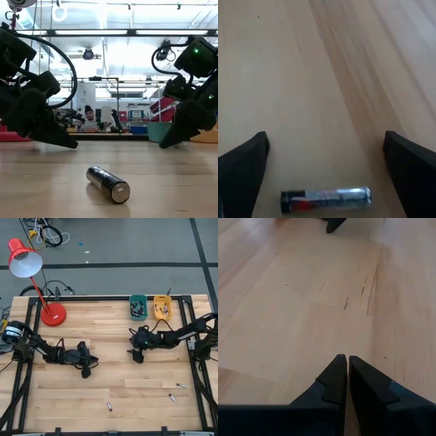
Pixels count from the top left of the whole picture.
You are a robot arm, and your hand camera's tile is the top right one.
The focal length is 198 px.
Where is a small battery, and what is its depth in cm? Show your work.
Position in the image: (325, 198)
Edge pixels: (280, 202), (371, 195)
Size in pixels = sqrt((371 - 280)**2 + (202 - 195)**2) = 91 px
Physical size ~ 3.6 cm
Depth = focal length * physical size / size in pixels = 198 * 3.6 / 91 = 7.8 cm
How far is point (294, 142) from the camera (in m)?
0.085
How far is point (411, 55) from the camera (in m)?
0.103
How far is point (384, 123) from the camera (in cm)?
8.9
